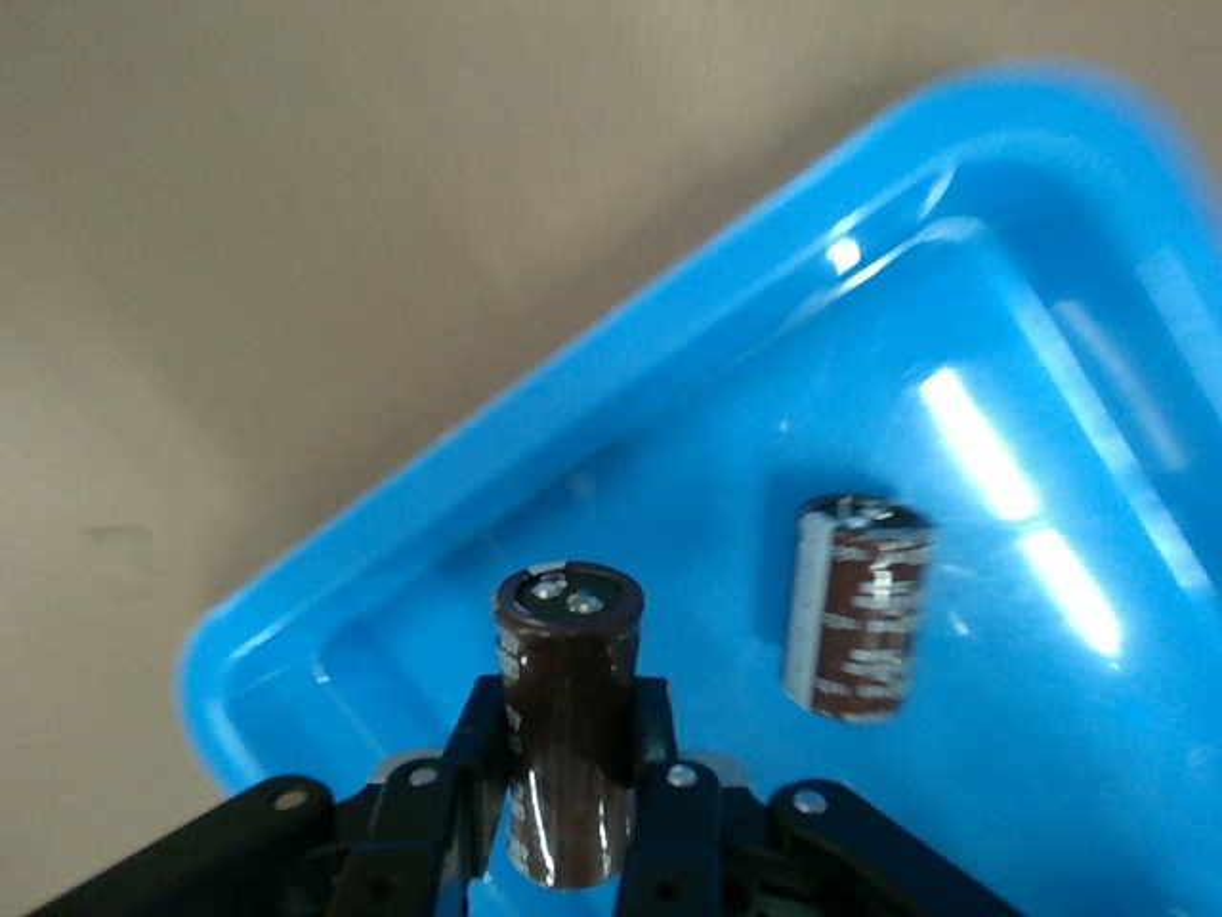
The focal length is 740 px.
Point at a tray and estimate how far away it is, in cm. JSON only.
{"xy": [961, 323], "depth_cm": 16.8}
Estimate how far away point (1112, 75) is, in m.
0.15
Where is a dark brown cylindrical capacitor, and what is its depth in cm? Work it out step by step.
Position in the image: (566, 616)
Endpoints: (508, 725), (631, 725)
Size in pixels = 631 - 508 = 123 px
Physical size ≈ 2.4 cm
Distance from the camera = focal length × physical size / size in pixels = 740 × 2.4 / 123 = 14.4 cm
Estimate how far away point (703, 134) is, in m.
0.17
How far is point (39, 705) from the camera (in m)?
0.25
